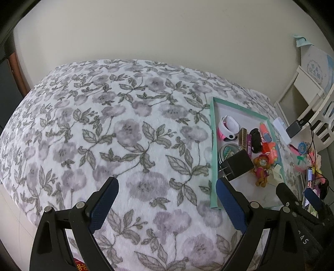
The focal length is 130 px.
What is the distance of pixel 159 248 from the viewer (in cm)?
16.5

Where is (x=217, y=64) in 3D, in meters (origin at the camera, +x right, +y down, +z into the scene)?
(0.226, -0.349, 0.456)

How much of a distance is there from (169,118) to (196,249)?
11.56 inches

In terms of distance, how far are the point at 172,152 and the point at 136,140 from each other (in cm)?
8.2

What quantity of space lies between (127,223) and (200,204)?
13.7 cm

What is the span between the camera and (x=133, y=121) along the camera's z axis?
297mm

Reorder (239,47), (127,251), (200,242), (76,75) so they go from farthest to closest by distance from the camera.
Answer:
(76,75) > (239,47) > (200,242) > (127,251)

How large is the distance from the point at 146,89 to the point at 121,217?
1.122 feet

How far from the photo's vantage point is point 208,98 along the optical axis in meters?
0.38

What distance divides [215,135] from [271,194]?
0.742 feet

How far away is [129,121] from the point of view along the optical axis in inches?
11.67

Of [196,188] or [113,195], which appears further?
[196,188]

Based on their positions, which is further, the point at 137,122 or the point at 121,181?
the point at 137,122

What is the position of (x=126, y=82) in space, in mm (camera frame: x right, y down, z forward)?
(-131, -199, 375)

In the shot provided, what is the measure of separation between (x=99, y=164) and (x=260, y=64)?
2.341 ft

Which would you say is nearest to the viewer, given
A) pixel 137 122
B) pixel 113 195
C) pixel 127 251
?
pixel 113 195

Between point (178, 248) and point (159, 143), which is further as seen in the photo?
point (159, 143)

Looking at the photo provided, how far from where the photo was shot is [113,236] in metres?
0.16

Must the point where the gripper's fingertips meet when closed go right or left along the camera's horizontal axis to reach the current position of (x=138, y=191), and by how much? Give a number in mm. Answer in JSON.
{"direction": "left", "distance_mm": 51}

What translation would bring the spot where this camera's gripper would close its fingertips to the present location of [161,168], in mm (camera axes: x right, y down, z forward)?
(-9, 14, 115)

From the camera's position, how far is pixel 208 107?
13.92 inches

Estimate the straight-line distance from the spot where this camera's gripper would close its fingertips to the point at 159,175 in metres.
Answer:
0.11

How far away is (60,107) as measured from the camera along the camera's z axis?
0.30m

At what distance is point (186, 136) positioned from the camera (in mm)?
292

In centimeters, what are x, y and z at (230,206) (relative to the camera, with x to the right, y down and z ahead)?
(4.8, 4.7, 7.9)

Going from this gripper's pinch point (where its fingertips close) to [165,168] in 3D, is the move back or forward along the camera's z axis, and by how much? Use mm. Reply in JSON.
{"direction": "forward", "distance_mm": 116}

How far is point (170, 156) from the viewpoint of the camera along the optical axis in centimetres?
26.2
